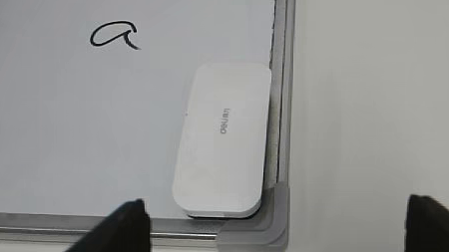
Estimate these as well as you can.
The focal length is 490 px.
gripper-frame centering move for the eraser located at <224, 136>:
Left: 35 millimetres; down: 87 millimetres.
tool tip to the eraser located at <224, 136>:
259 millimetres.
